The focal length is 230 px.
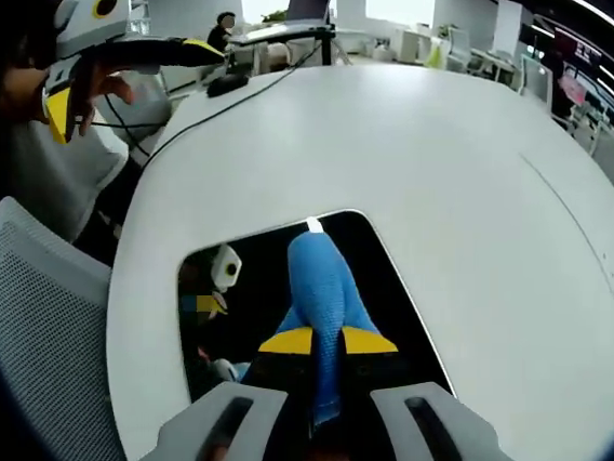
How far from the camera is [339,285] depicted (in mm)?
122

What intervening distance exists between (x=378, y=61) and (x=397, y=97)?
14.178 feet

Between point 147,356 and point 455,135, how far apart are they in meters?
0.43

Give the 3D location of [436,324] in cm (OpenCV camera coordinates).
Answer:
(8.5, 6.3, 12.5)

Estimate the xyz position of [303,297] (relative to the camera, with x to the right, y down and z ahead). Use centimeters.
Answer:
(-0.2, 3.6, 12.1)

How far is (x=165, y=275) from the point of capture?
0.17m

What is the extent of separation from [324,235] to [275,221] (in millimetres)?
59

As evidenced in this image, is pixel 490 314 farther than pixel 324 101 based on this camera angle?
No

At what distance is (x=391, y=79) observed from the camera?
1.322ft

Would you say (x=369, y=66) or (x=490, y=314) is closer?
(x=490, y=314)

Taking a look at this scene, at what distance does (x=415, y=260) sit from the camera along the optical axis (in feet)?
0.51

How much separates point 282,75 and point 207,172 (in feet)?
1.23

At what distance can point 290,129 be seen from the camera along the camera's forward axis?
0.906 ft

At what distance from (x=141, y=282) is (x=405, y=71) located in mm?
690

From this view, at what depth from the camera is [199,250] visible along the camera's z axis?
0.17 meters

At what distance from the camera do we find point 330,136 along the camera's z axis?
10.11 inches

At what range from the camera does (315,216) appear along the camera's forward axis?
0.18 metres

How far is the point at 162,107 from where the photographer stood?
118.8 centimetres

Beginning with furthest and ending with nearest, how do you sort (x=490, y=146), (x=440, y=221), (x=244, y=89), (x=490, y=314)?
(x=244, y=89)
(x=490, y=146)
(x=440, y=221)
(x=490, y=314)

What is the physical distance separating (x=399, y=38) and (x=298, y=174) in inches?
181.43

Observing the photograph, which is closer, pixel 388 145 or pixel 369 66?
pixel 388 145

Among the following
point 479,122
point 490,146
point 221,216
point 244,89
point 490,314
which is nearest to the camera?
point 490,314

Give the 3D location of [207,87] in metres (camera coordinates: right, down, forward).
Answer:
(-0.958, -1.336, 1.684)
